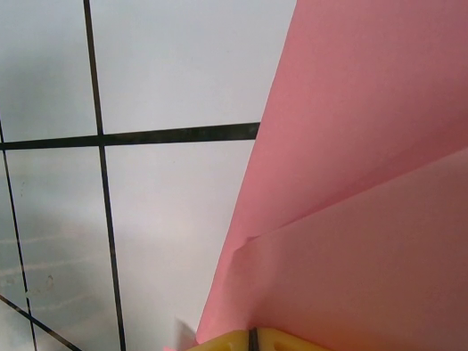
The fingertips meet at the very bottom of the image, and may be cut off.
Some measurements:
Does the folded pink paper seen at (x=389, y=175) lie closer than 3 centimetres to the tips of the claw? -> No.
